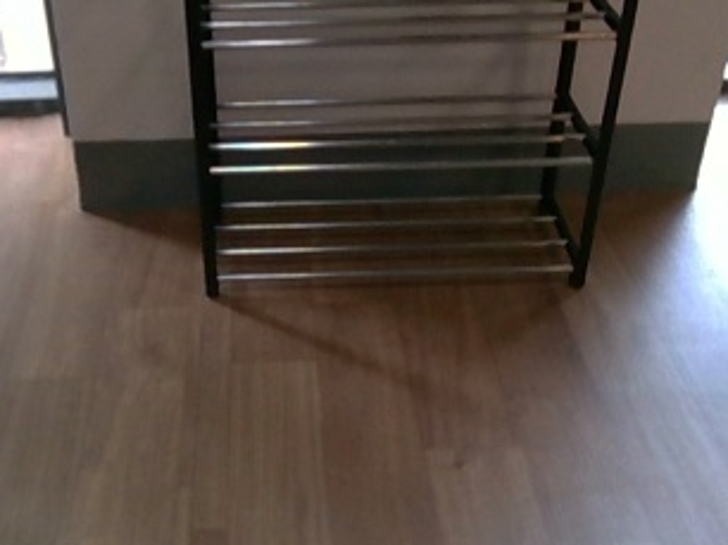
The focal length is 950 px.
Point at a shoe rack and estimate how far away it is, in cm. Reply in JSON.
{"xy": [517, 184], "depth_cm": 134.4}
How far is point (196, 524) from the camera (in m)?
0.863
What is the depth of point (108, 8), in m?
1.179
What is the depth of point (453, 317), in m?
1.112
